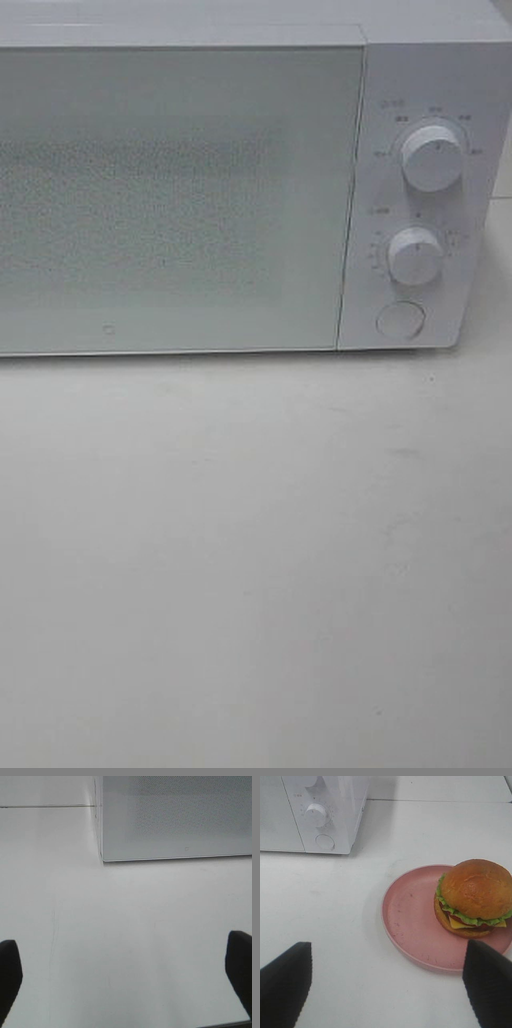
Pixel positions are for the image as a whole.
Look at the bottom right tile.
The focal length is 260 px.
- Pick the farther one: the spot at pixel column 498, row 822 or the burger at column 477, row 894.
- The more distant is the spot at pixel column 498, row 822.
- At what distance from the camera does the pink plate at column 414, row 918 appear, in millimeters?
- 440 mm or so.
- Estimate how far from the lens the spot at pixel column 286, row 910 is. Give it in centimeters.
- About 46.3 cm from the camera.
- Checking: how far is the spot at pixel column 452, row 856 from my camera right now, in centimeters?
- It's about 54.3 cm away.
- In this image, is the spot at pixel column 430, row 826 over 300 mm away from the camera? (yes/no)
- Yes
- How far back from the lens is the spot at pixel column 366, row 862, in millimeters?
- I'd say 537 mm.
